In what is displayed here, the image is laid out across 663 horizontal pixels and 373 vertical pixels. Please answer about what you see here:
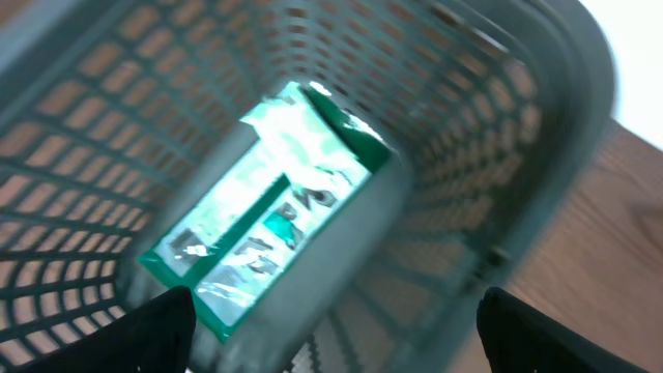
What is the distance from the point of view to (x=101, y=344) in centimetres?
6.4

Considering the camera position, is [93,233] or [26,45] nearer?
[26,45]

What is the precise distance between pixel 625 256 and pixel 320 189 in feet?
1.377

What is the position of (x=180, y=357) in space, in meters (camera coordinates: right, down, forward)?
(-0.043, 0.048, 0.094)

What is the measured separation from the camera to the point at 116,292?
0.386 m

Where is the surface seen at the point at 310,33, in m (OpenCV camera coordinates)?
(-0.025, -0.163, 0.358)

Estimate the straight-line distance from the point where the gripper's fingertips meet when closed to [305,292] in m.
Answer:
0.313

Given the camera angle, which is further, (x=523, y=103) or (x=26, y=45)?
(x=523, y=103)

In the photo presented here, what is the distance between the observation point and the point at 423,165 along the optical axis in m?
0.400

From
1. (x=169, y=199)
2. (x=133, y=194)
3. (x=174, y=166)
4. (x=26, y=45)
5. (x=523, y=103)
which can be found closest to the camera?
(x=26, y=45)

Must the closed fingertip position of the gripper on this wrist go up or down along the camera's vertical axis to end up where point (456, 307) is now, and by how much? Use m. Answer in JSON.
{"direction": "down", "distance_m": 0.028}

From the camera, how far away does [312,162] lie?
403mm

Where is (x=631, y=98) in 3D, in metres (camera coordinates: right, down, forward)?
(0.402, -0.119, 0.450)

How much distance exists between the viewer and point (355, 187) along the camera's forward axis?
0.415 metres

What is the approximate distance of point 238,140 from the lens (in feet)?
1.387

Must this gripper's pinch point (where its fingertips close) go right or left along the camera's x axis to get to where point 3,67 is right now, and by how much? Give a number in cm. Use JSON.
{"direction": "left", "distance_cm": 17.7}

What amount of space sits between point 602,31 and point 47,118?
0.336 metres

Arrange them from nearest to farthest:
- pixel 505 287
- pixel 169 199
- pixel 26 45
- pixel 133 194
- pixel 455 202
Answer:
pixel 505 287 → pixel 26 45 → pixel 455 202 → pixel 133 194 → pixel 169 199

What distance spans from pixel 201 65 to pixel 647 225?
1.952 feet

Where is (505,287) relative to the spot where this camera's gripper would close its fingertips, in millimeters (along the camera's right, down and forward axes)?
(83, 14, 64)

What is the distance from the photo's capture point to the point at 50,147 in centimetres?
23.0

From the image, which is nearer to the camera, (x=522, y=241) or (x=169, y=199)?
(x=522, y=241)

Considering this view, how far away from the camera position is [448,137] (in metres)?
0.334

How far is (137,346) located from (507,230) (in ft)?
0.551

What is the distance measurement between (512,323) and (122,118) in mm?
298

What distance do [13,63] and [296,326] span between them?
1.098 feet

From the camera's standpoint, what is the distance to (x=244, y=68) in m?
0.366
